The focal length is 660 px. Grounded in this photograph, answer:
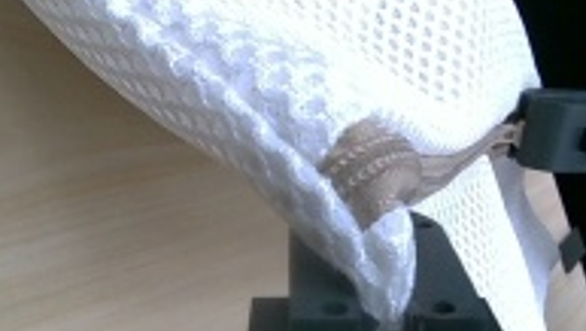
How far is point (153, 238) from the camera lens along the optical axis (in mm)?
195

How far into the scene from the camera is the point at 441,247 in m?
0.100

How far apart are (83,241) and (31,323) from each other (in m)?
0.026

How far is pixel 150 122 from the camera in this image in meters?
0.205

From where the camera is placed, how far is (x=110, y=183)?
0.189 m

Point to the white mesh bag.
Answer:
(262, 25)

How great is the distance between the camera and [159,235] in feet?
0.644

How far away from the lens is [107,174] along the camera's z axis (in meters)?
0.189

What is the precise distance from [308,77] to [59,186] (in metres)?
0.098

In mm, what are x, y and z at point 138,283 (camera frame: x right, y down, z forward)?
(-44, 34, 186)

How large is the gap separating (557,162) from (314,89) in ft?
0.449

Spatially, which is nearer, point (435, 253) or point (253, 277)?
point (435, 253)

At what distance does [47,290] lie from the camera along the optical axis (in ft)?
0.543

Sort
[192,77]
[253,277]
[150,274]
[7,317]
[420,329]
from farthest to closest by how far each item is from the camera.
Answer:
[253,277] → [150,274] → [7,317] → [192,77] → [420,329]

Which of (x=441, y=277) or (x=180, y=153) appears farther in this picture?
(x=180, y=153)

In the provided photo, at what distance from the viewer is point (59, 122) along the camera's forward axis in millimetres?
182

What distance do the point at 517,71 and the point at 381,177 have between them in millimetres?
135

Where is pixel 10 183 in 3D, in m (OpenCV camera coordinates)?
(-0.071, 0.005, 0.166)
